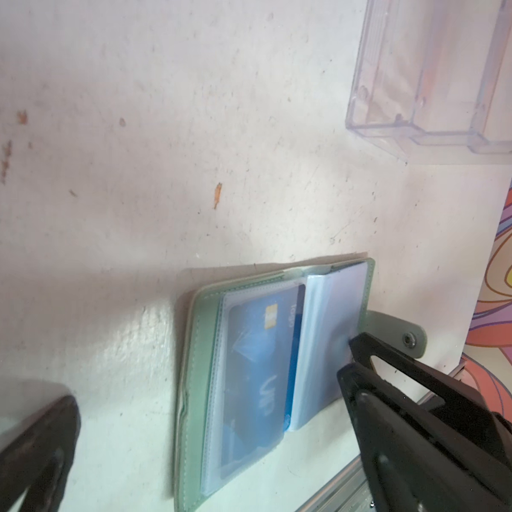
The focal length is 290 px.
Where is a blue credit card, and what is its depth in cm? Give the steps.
Location: (262, 318)
Edges: (245, 463), (263, 296)
Span in the image = sqrt((263 - 245)^2 + (463 - 296)^2) = 168 px
Actual span ≈ 9.2 cm
Distance from the camera = focal length * actual span / span in the image = 290 * 9.2 / 168 = 15.9 cm
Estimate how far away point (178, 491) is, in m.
0.133
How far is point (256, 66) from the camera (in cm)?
11.4
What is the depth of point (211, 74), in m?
0.103
